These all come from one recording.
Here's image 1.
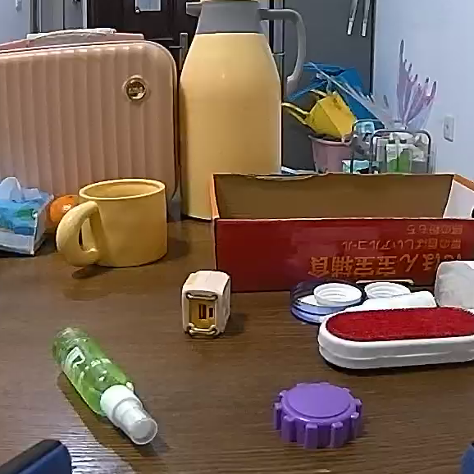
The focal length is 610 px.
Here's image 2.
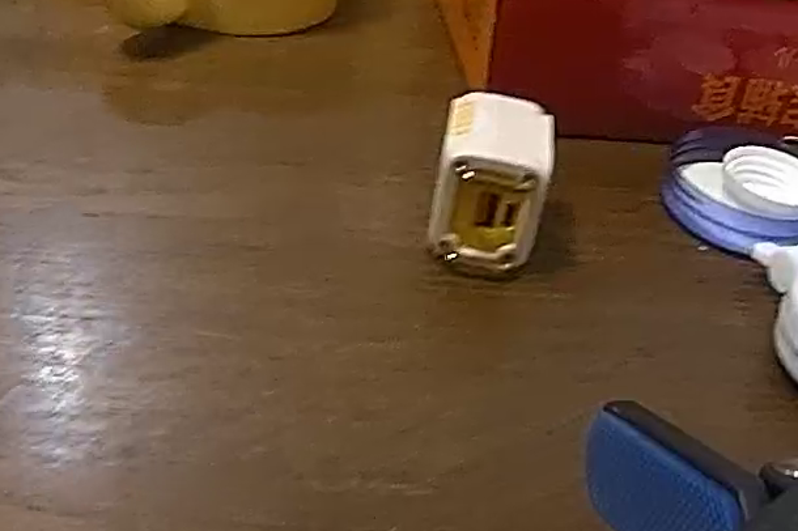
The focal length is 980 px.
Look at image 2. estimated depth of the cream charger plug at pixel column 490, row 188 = 28.9 centimetres
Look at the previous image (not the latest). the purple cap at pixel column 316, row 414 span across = 5.3 centimetres
